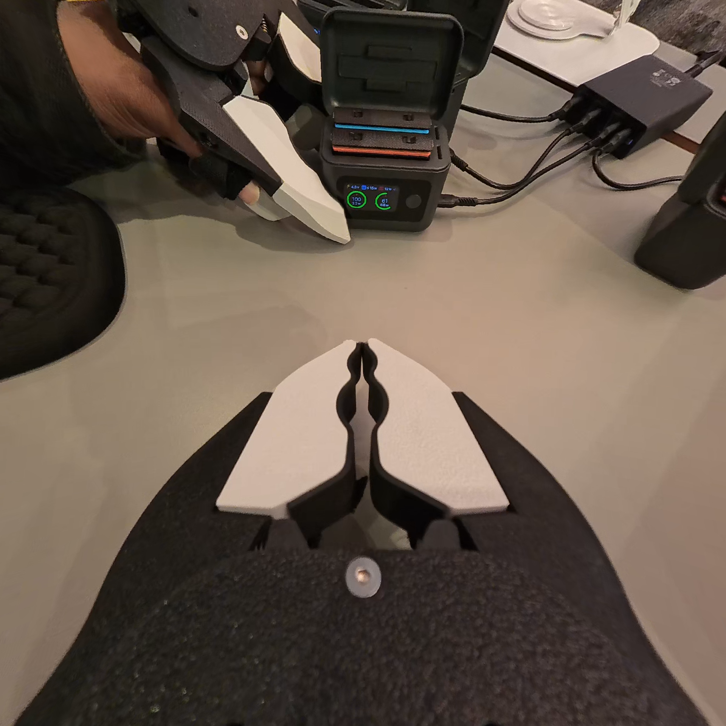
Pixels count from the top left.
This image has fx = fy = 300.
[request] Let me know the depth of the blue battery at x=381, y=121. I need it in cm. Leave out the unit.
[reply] 17.6
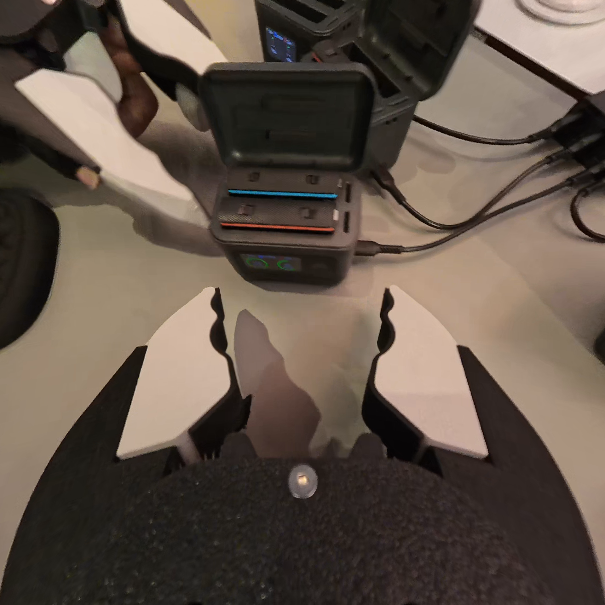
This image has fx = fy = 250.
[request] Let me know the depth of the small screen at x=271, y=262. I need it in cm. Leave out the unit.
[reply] 14.1
